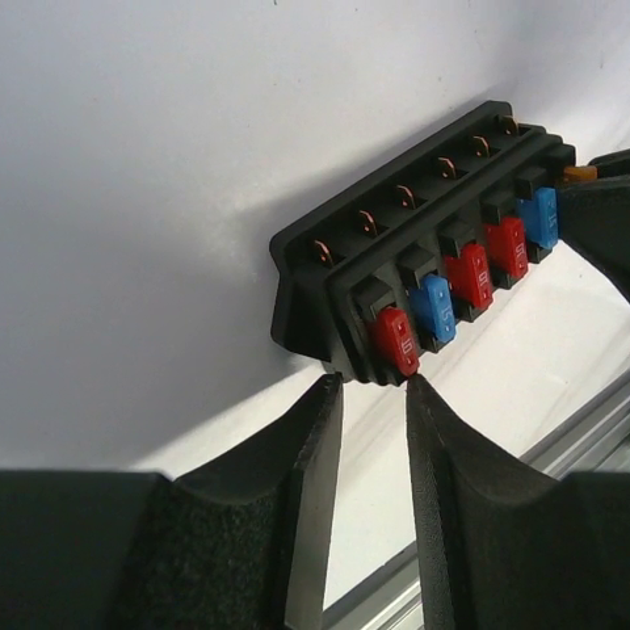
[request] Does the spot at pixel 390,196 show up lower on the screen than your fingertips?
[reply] No.
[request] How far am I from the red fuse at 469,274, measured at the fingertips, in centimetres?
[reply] 4.5
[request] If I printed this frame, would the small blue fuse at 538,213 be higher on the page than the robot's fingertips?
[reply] Yes.
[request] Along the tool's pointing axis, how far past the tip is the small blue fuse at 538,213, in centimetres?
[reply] 3.4
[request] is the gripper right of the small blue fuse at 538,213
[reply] No.
